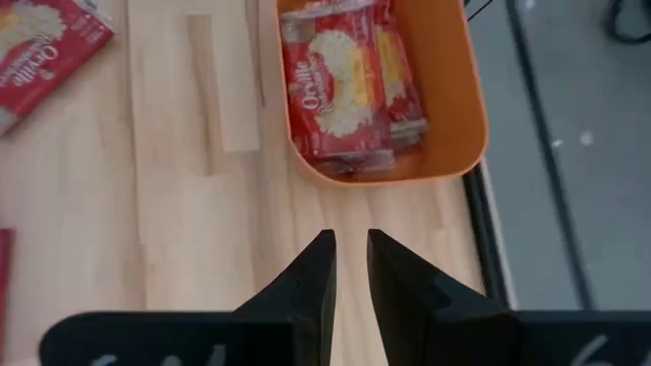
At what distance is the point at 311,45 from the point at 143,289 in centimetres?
30.8

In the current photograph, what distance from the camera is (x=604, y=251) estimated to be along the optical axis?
1486 mm

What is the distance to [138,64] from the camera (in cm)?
37.3

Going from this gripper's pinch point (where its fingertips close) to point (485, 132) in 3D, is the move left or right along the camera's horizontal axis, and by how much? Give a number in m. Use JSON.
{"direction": "right", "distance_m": 0.141}

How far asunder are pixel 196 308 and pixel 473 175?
36.0cm

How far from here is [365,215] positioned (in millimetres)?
395

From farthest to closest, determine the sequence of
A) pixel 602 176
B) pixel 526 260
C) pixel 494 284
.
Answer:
pixel 602 176 > pixel 526 260 > pixel 494 284

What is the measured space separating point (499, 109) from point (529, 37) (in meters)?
0.455

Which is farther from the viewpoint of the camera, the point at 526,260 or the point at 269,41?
the point at 526,260

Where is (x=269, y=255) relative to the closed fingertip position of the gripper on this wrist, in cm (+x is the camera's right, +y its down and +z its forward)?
(-7.0, 6.0, 25.6)

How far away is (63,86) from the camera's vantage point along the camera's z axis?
0.353 meters

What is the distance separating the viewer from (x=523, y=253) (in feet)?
4.606

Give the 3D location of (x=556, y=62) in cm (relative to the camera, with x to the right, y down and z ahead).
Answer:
(116.5, -61.1, 162.3)

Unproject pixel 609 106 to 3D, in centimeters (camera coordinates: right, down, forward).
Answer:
(144.3, -39.7, 163.9)

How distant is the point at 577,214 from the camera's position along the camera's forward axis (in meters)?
1.492

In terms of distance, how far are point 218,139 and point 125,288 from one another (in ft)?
0.596

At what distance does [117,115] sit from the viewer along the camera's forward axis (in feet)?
1.177

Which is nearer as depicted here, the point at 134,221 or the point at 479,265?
the point at 134,221

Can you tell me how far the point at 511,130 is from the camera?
4.919ft

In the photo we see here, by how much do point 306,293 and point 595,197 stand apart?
1946mm

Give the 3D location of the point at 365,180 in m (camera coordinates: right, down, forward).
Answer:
(0.048, -0.005, 0.372)

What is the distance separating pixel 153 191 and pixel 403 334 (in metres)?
0.345

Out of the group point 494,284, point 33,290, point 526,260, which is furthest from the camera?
point 526,260

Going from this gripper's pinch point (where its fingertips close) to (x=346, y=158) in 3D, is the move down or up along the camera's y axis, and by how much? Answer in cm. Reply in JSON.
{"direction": "up", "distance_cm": 4.6}

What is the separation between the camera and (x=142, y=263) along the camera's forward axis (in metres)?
0.339

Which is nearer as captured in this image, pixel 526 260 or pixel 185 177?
pixel 185 177

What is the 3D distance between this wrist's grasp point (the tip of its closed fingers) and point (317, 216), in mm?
276
